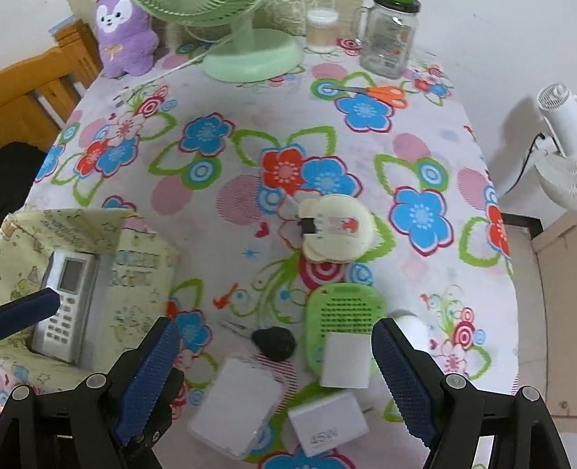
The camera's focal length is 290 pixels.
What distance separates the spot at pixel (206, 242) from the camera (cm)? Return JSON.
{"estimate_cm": 28.8}
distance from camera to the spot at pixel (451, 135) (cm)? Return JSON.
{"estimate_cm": 35.0}
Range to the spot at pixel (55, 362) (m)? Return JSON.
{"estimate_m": 0.196}
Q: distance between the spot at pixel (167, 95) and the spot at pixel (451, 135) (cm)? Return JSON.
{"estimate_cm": 43.8}
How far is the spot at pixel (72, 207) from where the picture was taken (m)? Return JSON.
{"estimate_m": 0.316}
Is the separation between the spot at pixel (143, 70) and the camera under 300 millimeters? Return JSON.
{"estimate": false}
